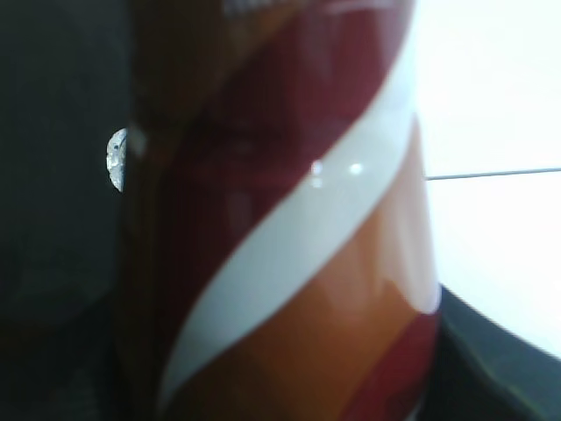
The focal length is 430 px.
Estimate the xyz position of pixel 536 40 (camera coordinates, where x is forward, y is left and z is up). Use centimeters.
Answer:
(46.0, -26.9, 16.3)

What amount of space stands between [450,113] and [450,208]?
99 millimetres

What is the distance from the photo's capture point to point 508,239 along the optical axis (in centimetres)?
41.2

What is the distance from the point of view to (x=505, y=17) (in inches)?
18.15

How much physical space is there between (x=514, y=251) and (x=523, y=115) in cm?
14.0

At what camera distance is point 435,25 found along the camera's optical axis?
44.9 cm

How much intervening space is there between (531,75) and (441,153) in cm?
13.4

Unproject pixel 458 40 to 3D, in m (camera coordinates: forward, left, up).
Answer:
(0.454, -0.184, 0.161)

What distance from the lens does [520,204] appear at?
420 mm

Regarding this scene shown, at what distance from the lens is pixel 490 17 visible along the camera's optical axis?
0.461 m

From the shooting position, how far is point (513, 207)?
0.419 meters

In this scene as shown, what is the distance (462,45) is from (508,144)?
0.114 m

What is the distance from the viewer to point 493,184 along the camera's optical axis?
0.427 metres

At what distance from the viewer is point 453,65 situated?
44.9cm

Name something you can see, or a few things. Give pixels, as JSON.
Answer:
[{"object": "bottle", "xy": [280, 228]}]
